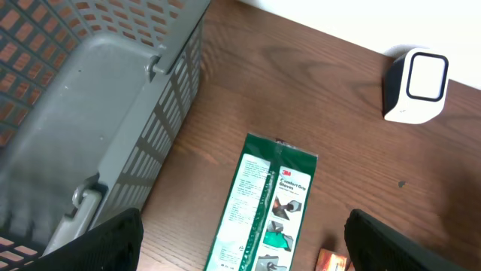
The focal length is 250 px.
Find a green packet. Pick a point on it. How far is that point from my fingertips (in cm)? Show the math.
Where the fingertips would meet: at (239, 222), depth: about 9.5 cm
Green packet: at (256, 238), depth: about 40.4 cm
Ahead = object depth - fingertip depth = 40.4 - 9.5 = 30.9 cm
Right of the fingertips: about 2.5 cm
Down from the fingertips: about 13.6 cm
Straight-line distance = sqrt(ahead^2 + right^2 + down^2) = sqrt(30.9^2 + 2.5^2 + 13.6^2) = 33.9 cm
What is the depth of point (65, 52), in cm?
42.0
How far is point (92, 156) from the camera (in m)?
0.404
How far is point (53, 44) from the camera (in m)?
0.391
